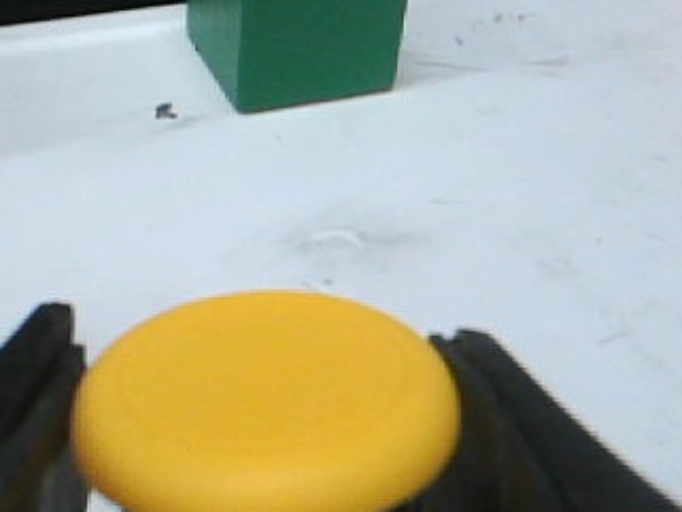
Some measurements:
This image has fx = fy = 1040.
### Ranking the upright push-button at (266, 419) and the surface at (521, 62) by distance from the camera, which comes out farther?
surface at (521, 62)

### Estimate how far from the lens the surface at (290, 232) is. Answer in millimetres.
249

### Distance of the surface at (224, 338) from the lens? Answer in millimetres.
110

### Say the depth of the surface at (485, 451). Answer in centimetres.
10

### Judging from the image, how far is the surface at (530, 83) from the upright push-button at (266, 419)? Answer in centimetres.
24

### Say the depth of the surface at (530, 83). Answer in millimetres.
315

